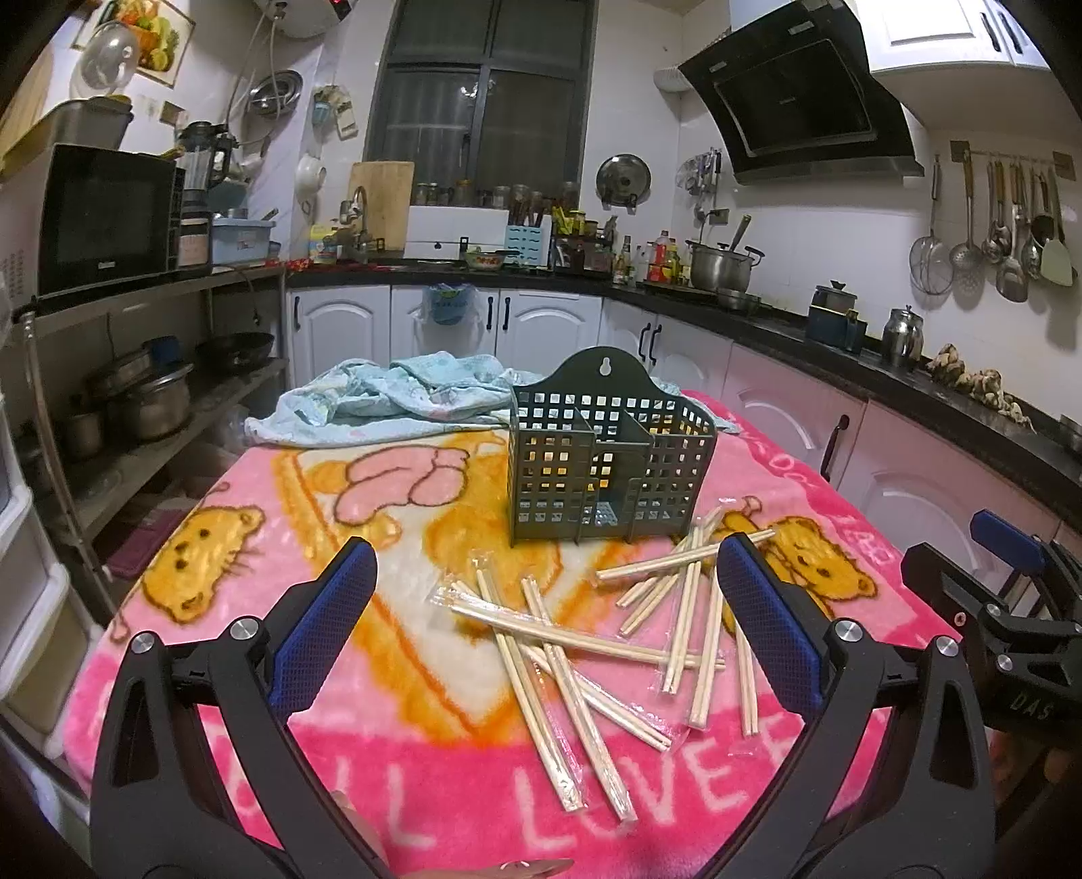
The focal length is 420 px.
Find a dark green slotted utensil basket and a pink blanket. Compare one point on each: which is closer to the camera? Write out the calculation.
Dark green slotted utensil basket: pixel (610, 456), depth ≈ 36.6 cm
Pink blanket: pixel (414, 727), depth ≈ 18.3 cm
Comparison: 18.3 < 36.6
Closer: pink blanket
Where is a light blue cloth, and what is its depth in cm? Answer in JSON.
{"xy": [362, 401], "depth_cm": 53.4}
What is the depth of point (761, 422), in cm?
77.2
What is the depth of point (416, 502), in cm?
39.5
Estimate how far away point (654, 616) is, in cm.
28.4
